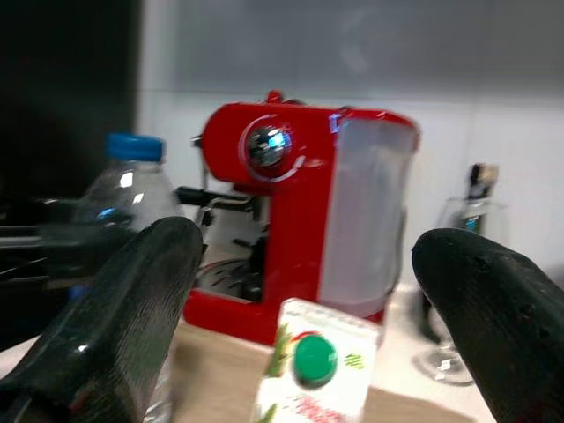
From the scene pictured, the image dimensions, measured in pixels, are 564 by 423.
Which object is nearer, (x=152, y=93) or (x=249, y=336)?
(x=249, y=336)

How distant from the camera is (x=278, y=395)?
234mm

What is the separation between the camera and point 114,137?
19.6 centimetres

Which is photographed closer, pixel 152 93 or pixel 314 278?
pixel 314 278

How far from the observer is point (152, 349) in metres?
0.069

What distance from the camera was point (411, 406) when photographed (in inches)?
12.57

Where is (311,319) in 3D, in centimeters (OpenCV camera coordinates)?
(2.2, 7.6, 24.5)

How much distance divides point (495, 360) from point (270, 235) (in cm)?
34.3

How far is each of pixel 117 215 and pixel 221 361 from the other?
22.7 centimetres

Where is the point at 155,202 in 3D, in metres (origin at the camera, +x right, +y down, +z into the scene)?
(-0.071, -0.004, 0.200)

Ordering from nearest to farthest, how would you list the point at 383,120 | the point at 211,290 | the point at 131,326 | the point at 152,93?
the point at 131,326 → the point at 383,120 → the point at 211,290 → the point at 152,93

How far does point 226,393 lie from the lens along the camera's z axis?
0.995 ft

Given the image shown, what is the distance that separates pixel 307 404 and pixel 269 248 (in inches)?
7.90

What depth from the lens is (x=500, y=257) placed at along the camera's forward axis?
7.2 cm

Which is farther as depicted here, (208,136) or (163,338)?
(208,136)

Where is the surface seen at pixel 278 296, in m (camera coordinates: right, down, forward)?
(-0.001, 0.100, 0.407)

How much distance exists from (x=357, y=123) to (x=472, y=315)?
31.5 centimetres

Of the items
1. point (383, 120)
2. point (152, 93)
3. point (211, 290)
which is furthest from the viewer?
point (152, 93)

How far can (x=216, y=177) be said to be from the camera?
0.418 m

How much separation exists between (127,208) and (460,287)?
0.169 meters

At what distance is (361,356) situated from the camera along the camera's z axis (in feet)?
0.755

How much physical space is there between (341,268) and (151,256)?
333mm

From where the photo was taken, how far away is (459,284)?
80 mm
